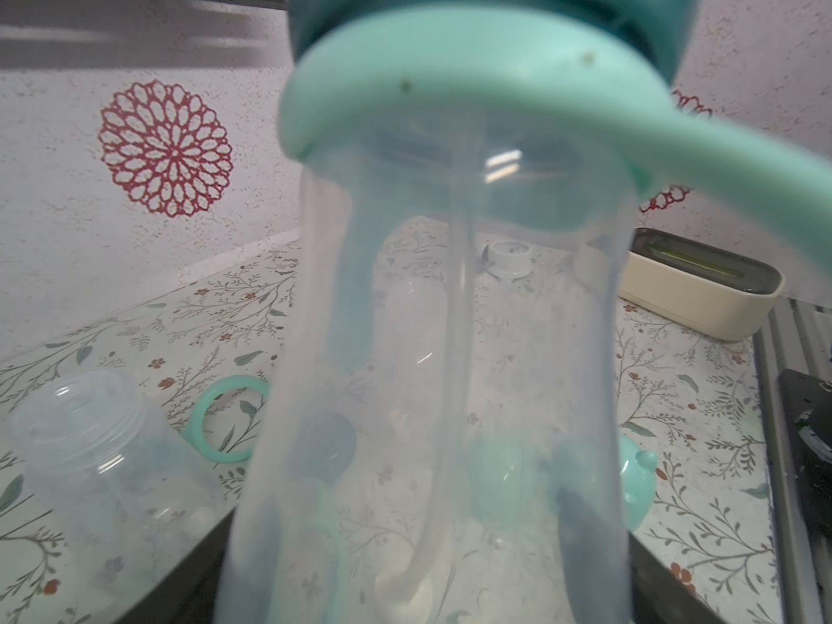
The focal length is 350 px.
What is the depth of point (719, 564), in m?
0.250
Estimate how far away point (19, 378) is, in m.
0.378
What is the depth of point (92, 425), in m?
0.166
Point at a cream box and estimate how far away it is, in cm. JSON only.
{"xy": [702, 287], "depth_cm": 43.4}
